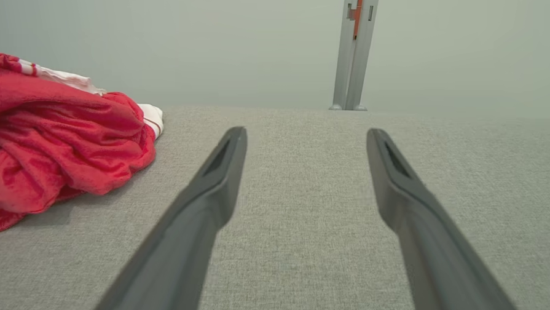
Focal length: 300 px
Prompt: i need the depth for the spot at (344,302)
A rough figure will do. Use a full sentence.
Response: Relative to the camera, the spot at (344,302) sits at a depth of 22 cm.

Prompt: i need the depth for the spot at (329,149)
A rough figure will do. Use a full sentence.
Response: Relative to the camera, the spot at (329,149) sits at a depth of 38 cm.

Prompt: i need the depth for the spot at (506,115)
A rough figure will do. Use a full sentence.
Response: Relative to the camera, the spot at (506,115) sits at a depth of 82 cm.

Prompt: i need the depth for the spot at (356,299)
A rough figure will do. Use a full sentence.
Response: Relative to the camera, the spot at (356,299) sits at a depth of 22 cm.

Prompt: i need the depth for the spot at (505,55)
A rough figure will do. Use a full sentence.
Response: Relative to the camera, the spot at (505,55) sits at a depth of 72 cm.

